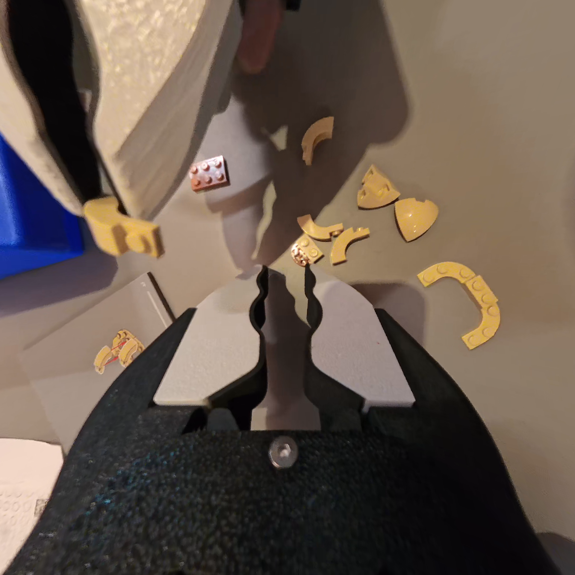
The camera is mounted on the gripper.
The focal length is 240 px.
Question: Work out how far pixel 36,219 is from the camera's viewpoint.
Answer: 5.1 inches

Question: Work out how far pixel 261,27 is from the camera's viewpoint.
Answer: 2.9 inches

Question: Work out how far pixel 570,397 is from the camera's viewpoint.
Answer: 4.9 inches

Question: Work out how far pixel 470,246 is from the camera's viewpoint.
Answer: 5.1 inches

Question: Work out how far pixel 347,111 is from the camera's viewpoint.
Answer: 5.5 inches

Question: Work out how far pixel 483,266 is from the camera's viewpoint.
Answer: 5.1 inches

